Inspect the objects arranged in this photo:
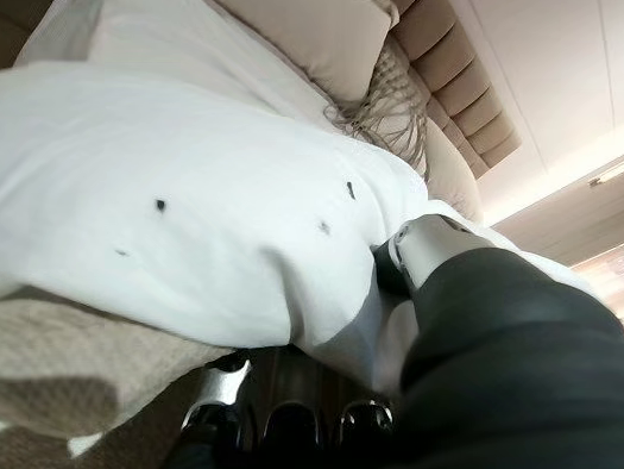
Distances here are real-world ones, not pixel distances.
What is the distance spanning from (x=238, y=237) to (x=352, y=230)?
0.035 metres

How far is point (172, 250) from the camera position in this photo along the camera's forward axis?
0.098 metres

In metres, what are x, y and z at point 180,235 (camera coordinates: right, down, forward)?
(-0.034, 0.001, 0.099)

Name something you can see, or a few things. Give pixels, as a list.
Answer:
- beige pillow (297, 12)
- padded headboard (459, 89)
- white cloth (166, 213)

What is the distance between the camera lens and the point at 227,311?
0.332 ft

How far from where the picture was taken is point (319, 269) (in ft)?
0.334

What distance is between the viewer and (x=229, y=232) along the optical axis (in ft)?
0.325

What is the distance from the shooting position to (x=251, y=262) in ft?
0.326

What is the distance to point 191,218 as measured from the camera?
0.099m

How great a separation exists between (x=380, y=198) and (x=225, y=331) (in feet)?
0.213

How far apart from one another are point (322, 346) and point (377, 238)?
38mm

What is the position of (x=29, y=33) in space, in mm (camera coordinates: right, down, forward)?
(-457, -323, 641)

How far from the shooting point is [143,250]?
99 mm

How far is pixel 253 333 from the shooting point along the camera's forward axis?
0.104 m
